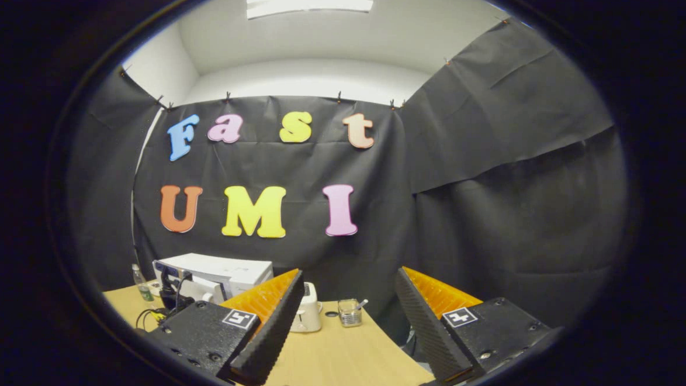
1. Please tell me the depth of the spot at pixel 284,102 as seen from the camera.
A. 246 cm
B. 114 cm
B.
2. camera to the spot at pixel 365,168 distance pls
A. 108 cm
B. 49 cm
A.
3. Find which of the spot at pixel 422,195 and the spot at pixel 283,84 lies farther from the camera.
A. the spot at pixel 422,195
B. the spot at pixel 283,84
B.
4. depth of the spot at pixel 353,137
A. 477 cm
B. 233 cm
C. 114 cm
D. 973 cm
C.
